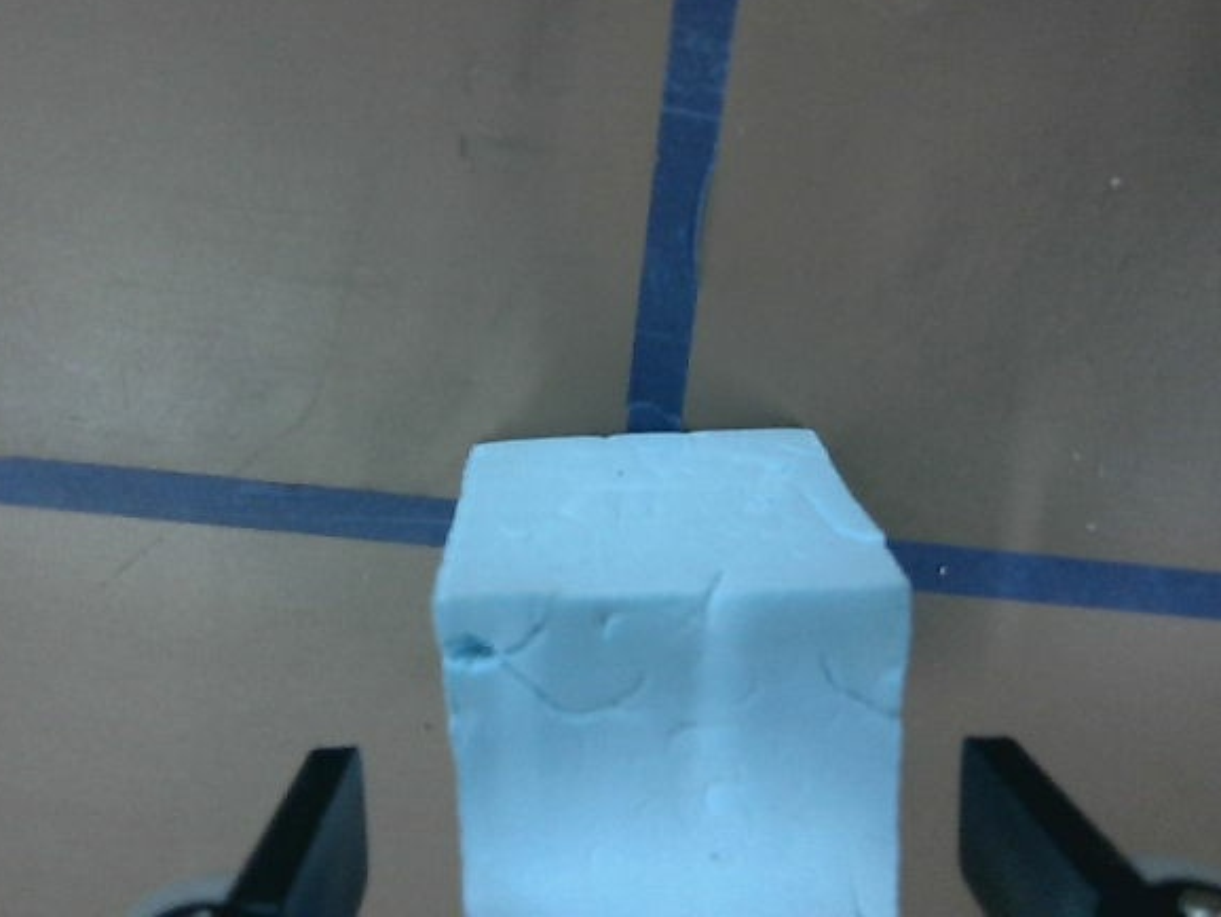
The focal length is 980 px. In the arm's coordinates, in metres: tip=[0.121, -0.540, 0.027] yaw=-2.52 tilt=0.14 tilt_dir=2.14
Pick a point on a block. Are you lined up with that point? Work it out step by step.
Block: at (674, 611)
Spot straight below the gripper: (655, 763)
Error right in the image ≈ 0.001 m
Error up in the image ≈ 0.042 m
Image right, in the arm's axes = (cos(yaw), sin(yaw)) = (cos(-2.52), sin(-2.52)) = (-0.813, -0.582)
Image up, in the arm's axes = (-sin(yaw), cos(yaw)) = (0.582, -0.813)
Move = error right × image right + error up × image up = 0.001 × (-0.813, -0.582) + 0.042 × (0.582, -0.813) = (0.024, -0.035) m
New position = tip + move = (0.121, -0.540) + (0.024, -0.035) = (0.145, -0.575) m
Distance to move = √(0.024² + (-0.035)²) = 0.042 m
Lined up (within 0.02 m)? 0.042 ≥ 0.02, so no
